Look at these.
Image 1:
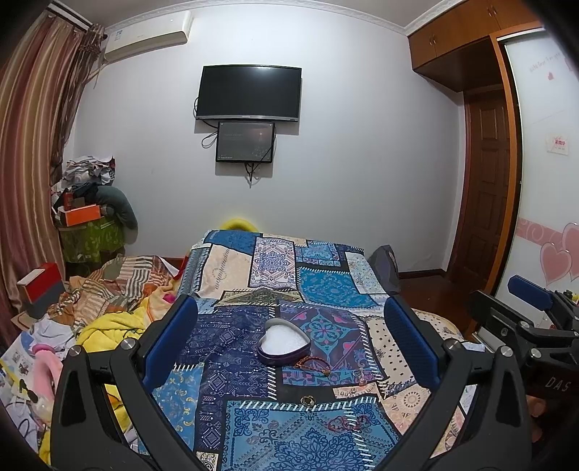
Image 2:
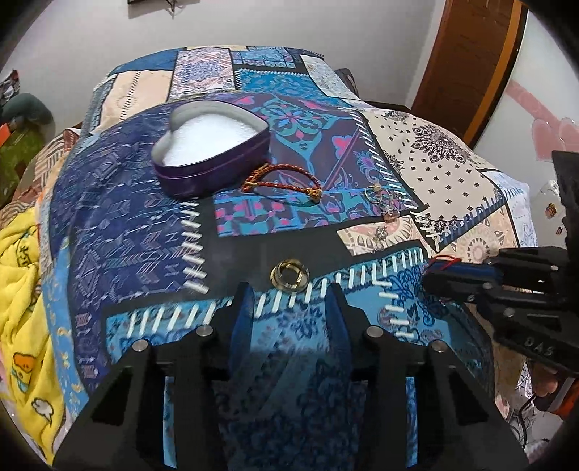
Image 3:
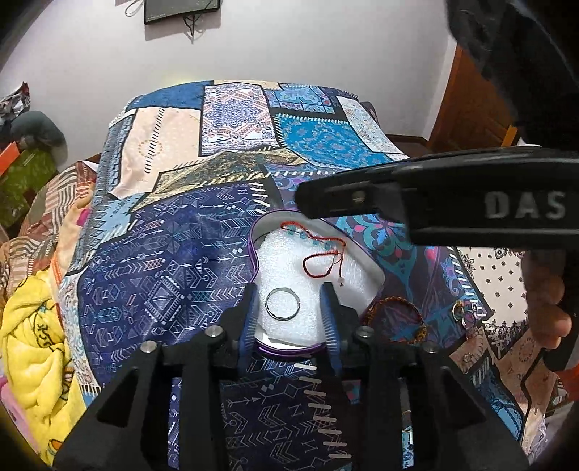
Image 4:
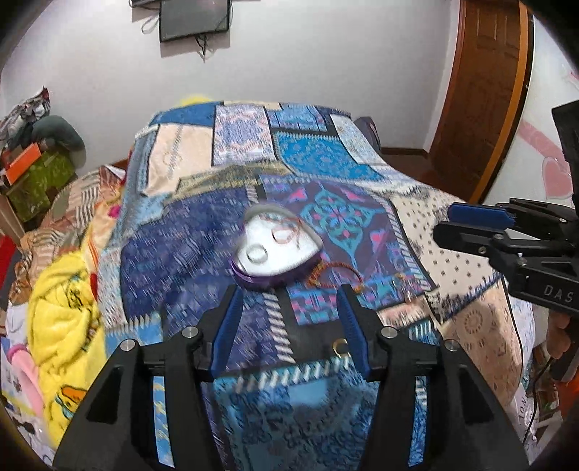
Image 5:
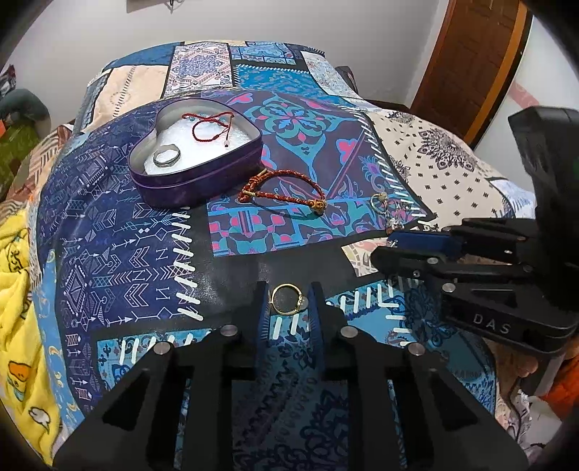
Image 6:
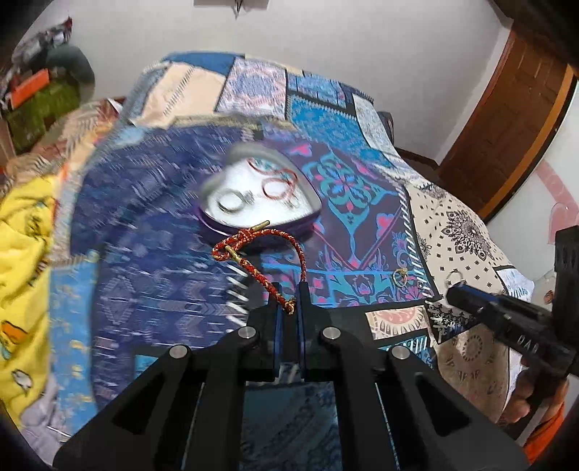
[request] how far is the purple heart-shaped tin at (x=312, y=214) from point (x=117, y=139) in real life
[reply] 290 millimeters
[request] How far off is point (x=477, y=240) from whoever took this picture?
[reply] 231 millimeters
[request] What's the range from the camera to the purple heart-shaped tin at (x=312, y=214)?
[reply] 172 millimeters
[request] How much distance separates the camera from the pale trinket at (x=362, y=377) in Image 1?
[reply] 337 millimeters
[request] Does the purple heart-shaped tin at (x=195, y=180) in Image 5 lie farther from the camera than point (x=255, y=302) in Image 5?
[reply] yes
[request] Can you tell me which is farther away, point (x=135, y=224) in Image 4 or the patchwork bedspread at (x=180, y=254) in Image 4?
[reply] point (x=135, y=224) in Image 4
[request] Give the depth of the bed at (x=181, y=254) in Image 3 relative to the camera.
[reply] 156 millimeters
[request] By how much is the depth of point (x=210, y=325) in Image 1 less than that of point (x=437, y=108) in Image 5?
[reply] 974 millimeters
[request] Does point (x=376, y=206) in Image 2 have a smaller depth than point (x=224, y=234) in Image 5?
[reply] no
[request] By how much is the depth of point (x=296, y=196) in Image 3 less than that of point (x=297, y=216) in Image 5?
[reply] 54 millimeters
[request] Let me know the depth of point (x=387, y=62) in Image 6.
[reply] 1071 millimeters
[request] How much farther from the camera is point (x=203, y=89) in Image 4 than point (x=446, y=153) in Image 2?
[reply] 852 millimeters
